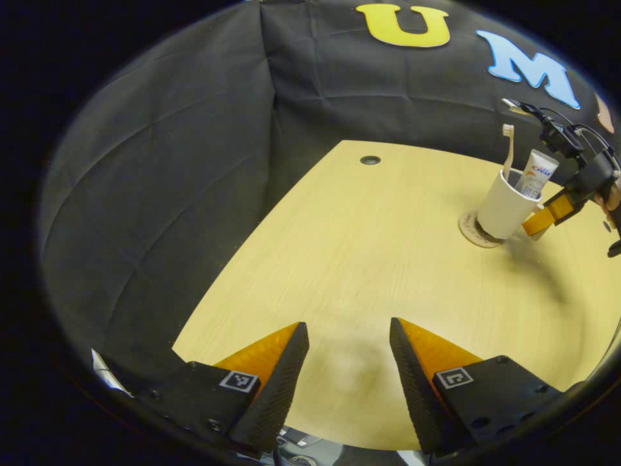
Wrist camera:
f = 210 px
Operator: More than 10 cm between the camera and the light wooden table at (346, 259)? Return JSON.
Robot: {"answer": true}
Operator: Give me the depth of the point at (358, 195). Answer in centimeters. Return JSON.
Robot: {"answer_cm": 44.1}
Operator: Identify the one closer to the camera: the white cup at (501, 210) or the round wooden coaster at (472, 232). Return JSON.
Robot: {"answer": "white cup"}
